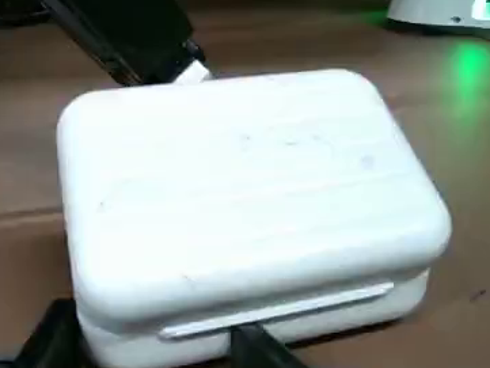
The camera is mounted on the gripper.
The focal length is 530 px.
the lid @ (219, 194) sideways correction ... right: 1.7 centimetres
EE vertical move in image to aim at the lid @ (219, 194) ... up
